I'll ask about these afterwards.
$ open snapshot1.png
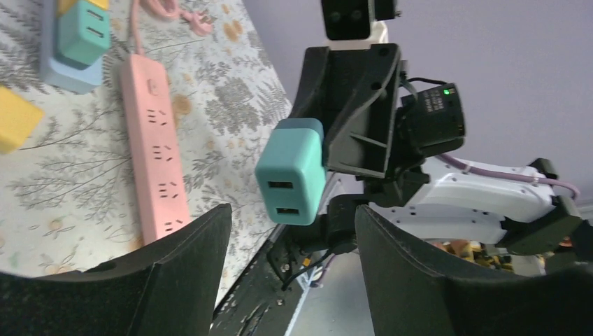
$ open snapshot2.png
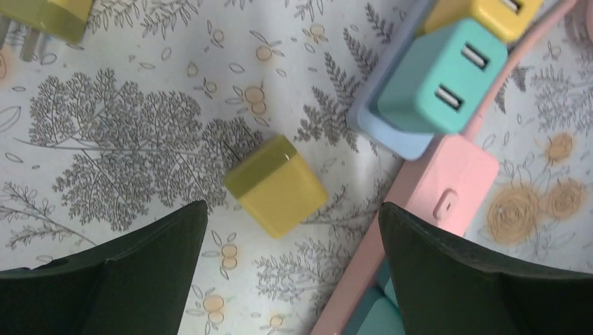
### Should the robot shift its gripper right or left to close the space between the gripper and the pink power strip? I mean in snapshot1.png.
left

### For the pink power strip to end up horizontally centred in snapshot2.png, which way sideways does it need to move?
left

